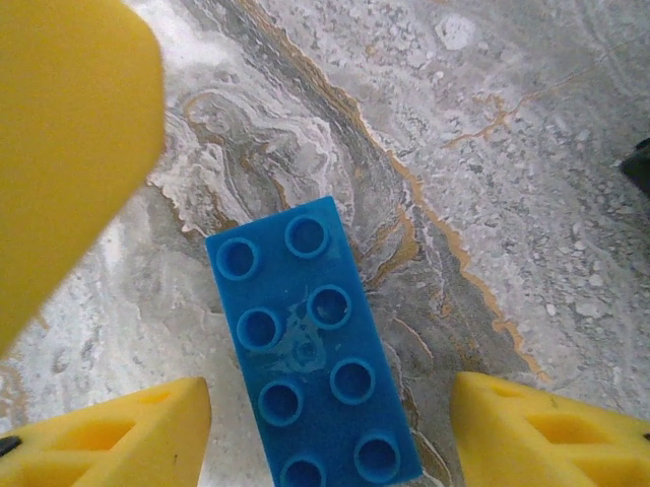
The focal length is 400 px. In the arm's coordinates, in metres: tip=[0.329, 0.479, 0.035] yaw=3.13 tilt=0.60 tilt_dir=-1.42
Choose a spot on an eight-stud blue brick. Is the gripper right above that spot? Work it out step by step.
Eight-stud blue brick: pixel (310, 350)
Spot straight below the gripper: (330, 393)
Offset right in the picture ≈ -0.003 m
Offset up in the picture ≈ 0.011 m
Picture right, in the arm's axes = (cos(yaw), sin(yaw)) = (cos(3.13), sin(3.13)) = (-1.000, 0.012)
Picture up, in the arm's axes = (-sin(yaw), cos(yaw)) = (-0.012, -1.000)
Move = offset right × picture right + offset up × picture up = -0.003 × (-1.000, 0.012) + 0.011 × (-0.012, -1.000) = (0.003, -0.011) m
Goal = tip + move = (0.329, 0.479) + (0.003, -0.011) = (0.332, 0.468) m
Distance to move = √(0.003² + (-0.011)²) = 0.011 m
Lined up (within 0.02 m)? 0.011 < 0.02, so yes
